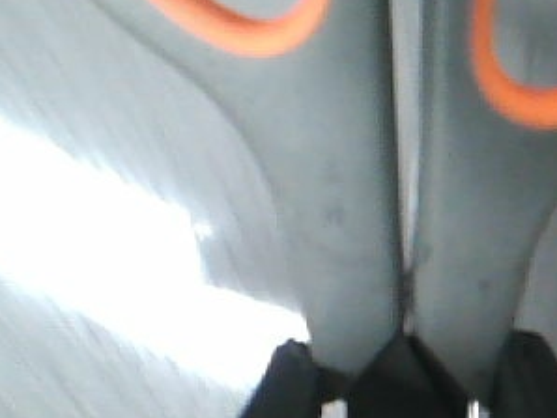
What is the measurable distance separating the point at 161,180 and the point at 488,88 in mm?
151

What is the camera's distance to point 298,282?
11.5 cm

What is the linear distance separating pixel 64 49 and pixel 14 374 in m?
0.08

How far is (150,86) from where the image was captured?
0.794 ft

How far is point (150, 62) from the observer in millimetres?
242

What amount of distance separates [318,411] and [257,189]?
148 mm

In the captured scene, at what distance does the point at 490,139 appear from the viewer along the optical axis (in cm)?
10.4

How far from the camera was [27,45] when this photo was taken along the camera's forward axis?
24.5 cm

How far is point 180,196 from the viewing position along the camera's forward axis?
24.3cm

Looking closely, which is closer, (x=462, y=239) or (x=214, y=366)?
(x=462, y=239)

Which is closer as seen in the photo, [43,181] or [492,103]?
[492,103]

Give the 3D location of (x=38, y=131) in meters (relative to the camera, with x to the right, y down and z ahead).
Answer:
(-0.061, -0.020, 0.246)

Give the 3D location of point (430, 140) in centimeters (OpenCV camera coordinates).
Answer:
(1.8, -0.8, 10.5)

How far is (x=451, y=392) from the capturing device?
0.12m

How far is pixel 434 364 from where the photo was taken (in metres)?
0.12

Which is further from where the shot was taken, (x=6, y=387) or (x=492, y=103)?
(x=6, y=387)

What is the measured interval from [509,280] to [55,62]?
16.3cm

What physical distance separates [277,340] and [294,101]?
14.6 cm

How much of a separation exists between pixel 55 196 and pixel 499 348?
0.510ft

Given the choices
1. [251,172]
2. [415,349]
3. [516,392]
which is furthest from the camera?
[251,172]

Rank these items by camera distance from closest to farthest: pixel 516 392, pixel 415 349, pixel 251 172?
pixel 516 392 < pixel 415 349 < pixel 251 172

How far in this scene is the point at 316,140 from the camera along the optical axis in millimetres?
104

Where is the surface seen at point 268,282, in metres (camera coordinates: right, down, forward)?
(-0.002, 0.019, 0.241)
